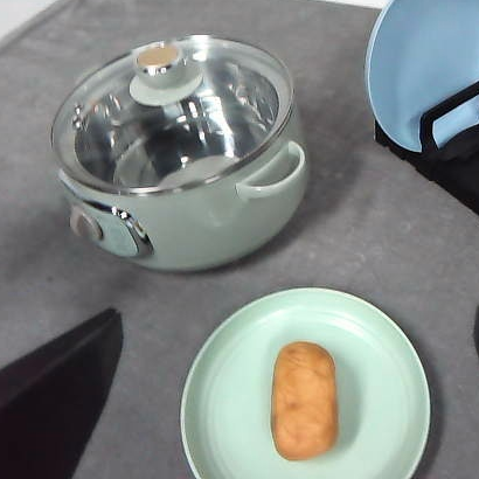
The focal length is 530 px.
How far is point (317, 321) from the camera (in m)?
0.49
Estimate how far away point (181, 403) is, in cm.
46.5
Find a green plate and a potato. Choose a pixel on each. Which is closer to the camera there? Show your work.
Green plate: at (380, 379), depth ≈ 45.1 cm
Potato: at (305, 402), depth ≈ 39.9 cm
Compare the depths: 39.9 < 45.1
Closer: potato
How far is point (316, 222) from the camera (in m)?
0.58
